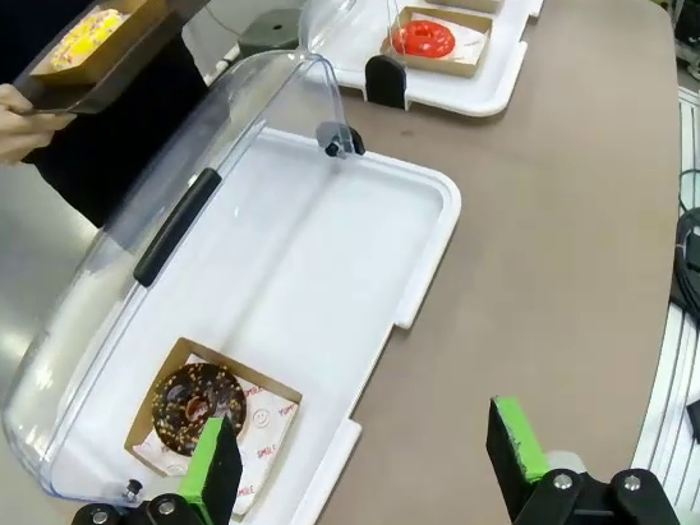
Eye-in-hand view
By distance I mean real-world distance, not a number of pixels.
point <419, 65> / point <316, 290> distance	0.35 meters
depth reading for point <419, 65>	0.59 meters
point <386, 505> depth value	0.37 meters
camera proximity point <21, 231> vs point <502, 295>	point <502, 295>
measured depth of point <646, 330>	0.41 meters
